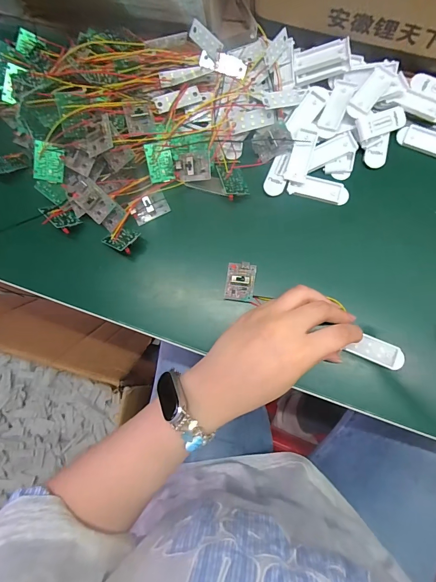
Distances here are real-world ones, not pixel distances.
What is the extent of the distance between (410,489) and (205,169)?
1.403 feet

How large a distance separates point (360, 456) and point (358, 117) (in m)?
0.400

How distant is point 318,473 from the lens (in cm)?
43.5

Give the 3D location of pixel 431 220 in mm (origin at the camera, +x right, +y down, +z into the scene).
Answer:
(200, -65, 307)

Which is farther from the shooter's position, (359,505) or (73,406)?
(73,406)

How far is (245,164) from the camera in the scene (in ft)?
1.076

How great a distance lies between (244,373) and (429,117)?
0.295 meters

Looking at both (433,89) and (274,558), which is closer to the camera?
(274,558)

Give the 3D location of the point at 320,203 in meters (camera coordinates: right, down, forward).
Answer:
(0.099, -0.084, 0.317)

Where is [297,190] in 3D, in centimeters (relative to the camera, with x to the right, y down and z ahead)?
(7.7, -9.7, 31.7)

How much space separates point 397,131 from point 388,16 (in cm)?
9.3

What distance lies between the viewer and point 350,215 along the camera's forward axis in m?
0.316

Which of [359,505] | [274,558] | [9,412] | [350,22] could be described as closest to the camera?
[274,558]

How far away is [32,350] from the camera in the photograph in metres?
0.532

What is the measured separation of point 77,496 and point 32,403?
2.454ft

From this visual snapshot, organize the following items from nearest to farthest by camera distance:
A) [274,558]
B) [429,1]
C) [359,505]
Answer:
[274,558] < [429,1] < [359,505]

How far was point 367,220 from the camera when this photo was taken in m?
0.314

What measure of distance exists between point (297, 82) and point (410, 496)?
1.561ft

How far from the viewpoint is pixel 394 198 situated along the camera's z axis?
0.313 metres

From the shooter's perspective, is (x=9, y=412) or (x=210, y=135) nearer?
(x=210, y=135)

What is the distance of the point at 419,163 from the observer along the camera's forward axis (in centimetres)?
31.7

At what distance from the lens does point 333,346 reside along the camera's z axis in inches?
9.71

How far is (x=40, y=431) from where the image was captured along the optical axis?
0.870 m
